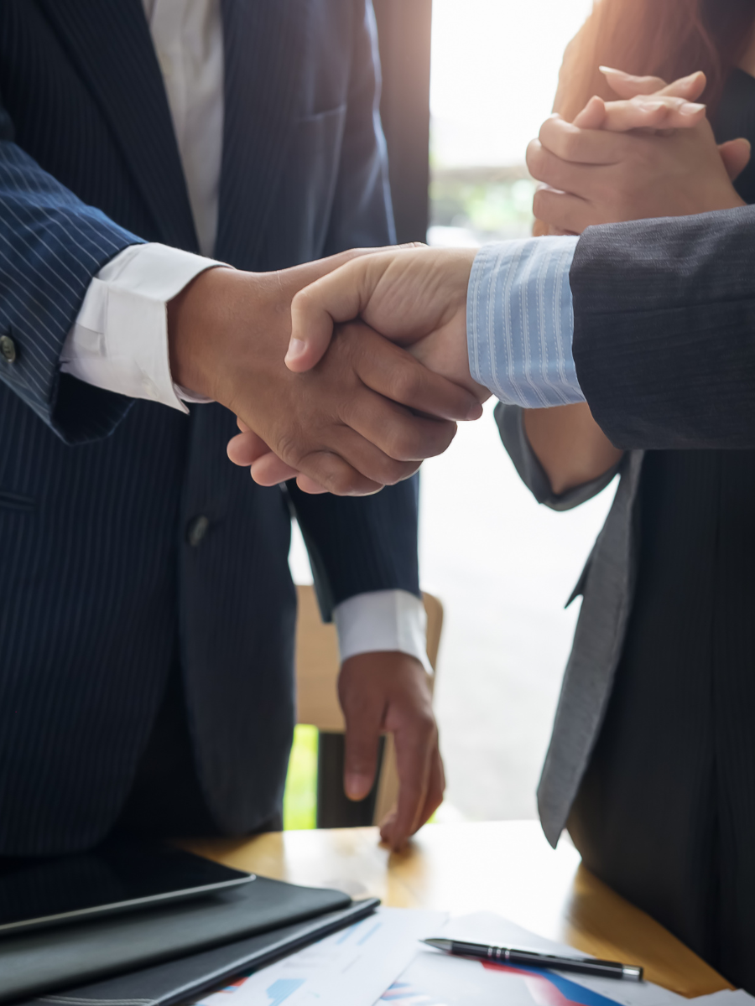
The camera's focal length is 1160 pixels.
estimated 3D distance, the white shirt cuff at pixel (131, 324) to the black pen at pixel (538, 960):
44.5 centimeters
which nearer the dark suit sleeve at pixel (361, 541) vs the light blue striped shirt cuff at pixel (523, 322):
the light blue striped shirt cuff
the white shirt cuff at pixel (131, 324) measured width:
9.1 centimeters
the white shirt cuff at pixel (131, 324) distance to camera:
68.0 centimeters
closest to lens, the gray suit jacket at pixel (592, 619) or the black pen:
the black pen
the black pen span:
13.0 centimeters
